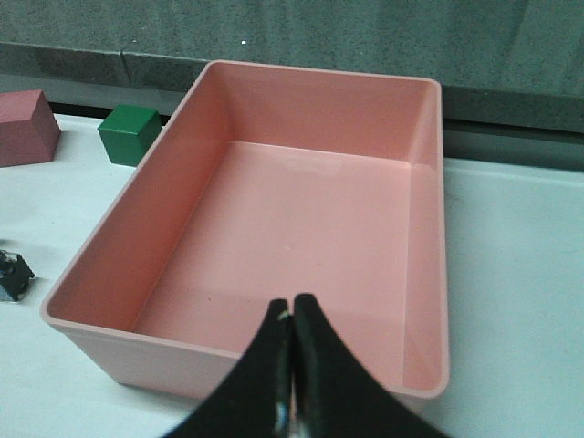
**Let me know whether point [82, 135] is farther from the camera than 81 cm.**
no

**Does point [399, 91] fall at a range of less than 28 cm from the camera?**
no

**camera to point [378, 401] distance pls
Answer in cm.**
6.8 cm

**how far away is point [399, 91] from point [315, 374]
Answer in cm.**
42.3 cm

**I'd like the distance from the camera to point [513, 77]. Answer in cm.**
46.7 cm

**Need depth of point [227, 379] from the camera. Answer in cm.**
7.7 cm

